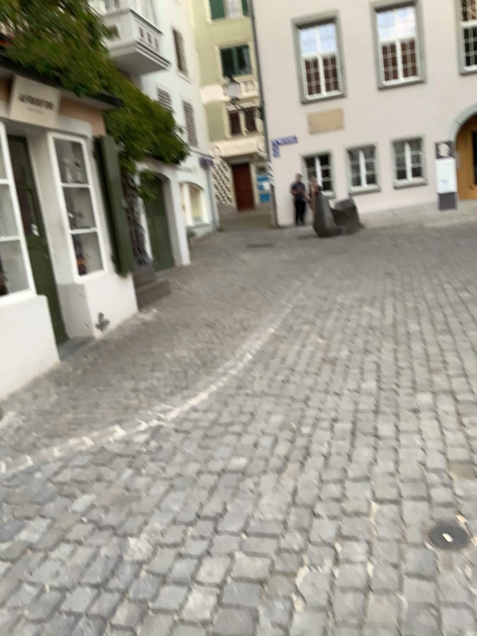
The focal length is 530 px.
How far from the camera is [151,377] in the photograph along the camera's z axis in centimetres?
459

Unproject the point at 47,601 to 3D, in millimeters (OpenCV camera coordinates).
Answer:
(-750, 1112, 2068)

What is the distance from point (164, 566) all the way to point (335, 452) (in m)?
1.15

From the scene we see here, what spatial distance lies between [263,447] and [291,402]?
661 mm

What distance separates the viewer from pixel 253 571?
2092 mm

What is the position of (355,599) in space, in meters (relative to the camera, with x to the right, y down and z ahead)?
(0.42, 1.01, 1.90)

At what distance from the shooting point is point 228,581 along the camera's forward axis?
2057mm

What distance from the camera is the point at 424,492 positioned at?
2453 mm

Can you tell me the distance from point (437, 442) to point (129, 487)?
169 cm

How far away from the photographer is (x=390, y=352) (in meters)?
4.45

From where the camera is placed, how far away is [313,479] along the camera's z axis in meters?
2.67

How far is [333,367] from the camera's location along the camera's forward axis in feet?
14.0

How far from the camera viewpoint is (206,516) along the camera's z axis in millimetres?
2482

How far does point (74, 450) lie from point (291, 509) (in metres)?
1.56

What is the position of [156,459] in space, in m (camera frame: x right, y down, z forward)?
(-0.48, 0.84, 3.10)

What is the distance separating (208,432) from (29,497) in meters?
1.10

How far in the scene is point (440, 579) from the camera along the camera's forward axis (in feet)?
6.41
